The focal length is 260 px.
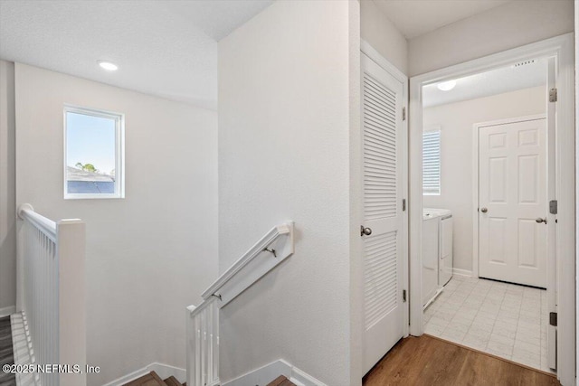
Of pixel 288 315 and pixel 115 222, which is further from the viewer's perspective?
pixel 115 222

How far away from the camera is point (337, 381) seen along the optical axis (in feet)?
4.54

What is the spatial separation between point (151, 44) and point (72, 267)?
2.03m

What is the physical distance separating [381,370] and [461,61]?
87.6 inches

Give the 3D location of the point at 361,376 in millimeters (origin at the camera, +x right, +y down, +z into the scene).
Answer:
(389, 994, 1434)

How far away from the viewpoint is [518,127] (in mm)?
3426

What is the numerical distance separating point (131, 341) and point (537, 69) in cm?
557

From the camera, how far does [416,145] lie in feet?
6.90

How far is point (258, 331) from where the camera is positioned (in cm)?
185

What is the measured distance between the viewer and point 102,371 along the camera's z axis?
9.69 feet

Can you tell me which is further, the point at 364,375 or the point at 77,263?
the point at 364,375

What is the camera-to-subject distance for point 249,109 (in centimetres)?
194

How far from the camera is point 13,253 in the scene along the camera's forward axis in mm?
2535

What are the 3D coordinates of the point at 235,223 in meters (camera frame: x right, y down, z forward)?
(-0.42, 0.24, 2.04)

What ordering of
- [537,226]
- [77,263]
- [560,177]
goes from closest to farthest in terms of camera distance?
[77,263], [560,177], [537,226]

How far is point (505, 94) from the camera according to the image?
3.53m

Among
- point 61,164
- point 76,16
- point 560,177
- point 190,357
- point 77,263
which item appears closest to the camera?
point 77,263

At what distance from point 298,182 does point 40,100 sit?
2869 mm

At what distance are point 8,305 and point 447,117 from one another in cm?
570

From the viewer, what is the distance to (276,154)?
1735 millimetres

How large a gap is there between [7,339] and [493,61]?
413 centimetres

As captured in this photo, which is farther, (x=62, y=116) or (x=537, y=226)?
(x=537, y=226)

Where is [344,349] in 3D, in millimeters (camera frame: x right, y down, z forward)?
(283, 809, 1370)
